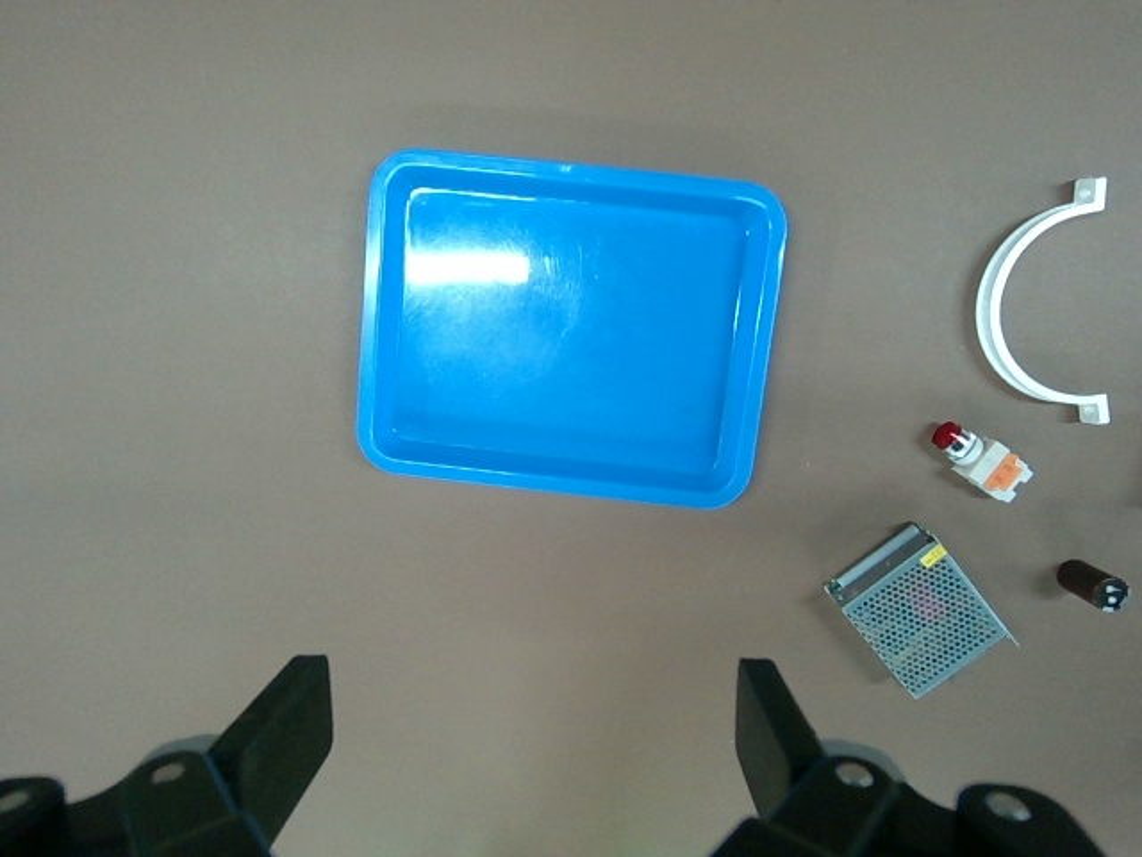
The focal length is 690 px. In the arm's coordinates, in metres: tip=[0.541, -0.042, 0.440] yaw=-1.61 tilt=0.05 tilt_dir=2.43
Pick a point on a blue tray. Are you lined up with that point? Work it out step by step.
Blue tray: pixel (571, 331)
Where the gripper would land: (582, 442)
Offset right in the picture ≈ -0.008 m
Offset up in the picture ≈ 0.095 m
Picture right, in the arm's axes = (cos(yaw), sin(yaw)) = (cos(-1.61), sin(-1.61)) = (-0.039, -0.999)
Picture up, in the arm's axes = (-sin(yaw), cos(yaw)) = (0.999, -0.039)
Move = offset right × picture right + offset up × picture up = -0.008 × (-0.039, -0.999) + 0.095 × (0.999, -0.039) = (0.095, 0.004) m
New position = tip + move = (0.541, -0.042) + (0.095, 0.004) = (0.636, -0.038) m
Distance to move = √(0.095² + 0.004²) = 0.095 m
Lined up (within 0.02 m)? 0.095 ≥ 0.02, so no
